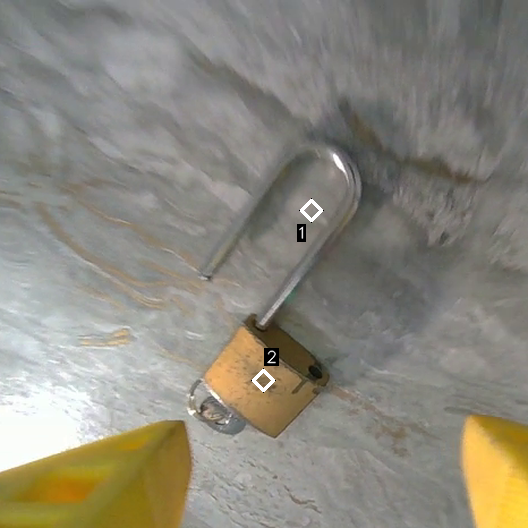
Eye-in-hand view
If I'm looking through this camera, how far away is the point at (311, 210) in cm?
11.9 cm
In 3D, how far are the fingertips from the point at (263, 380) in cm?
3.7 cm
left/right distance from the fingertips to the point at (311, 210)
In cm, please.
0.4 cm to the left
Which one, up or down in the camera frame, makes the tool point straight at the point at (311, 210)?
Up
